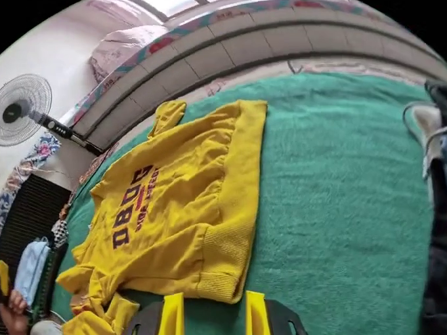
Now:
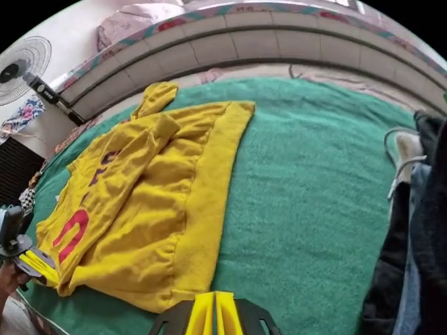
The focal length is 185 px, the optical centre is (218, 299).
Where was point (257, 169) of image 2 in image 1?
[287, 168]
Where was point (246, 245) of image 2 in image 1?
[290, 250]
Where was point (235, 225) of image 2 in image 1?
[275, 230]
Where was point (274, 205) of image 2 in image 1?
[312, 203]
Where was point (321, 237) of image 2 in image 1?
[368, 230]
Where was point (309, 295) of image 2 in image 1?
[365, 296]
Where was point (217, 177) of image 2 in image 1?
[247, 183]
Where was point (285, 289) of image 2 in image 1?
[339, 293]
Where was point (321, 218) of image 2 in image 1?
[364, 210]
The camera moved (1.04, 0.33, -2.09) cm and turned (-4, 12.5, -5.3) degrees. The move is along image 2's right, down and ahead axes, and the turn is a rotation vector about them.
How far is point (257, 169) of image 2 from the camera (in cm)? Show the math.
Same point in image 1: (287, 168)
Lens distortion: too large to triangulate
Depth ≈ 29.8 cm
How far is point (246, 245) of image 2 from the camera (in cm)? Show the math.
Same point in image 1: (290, 250)
Lens distortion: too large to triangulate
Depth ≈ 28.3 cm
